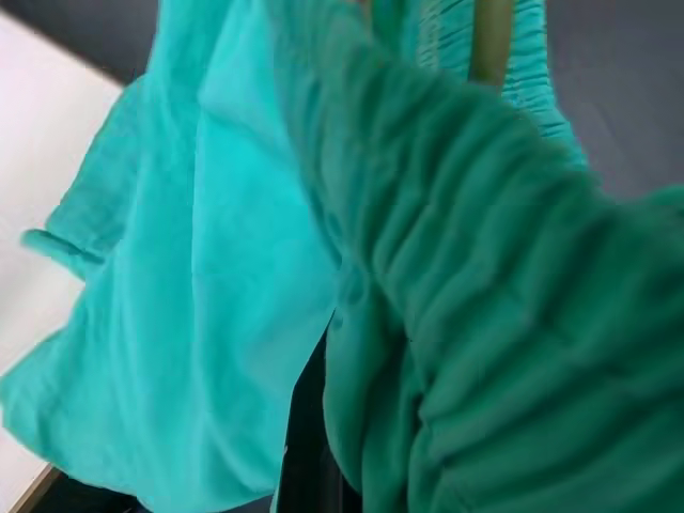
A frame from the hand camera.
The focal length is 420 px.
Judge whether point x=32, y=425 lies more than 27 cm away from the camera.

Nope.

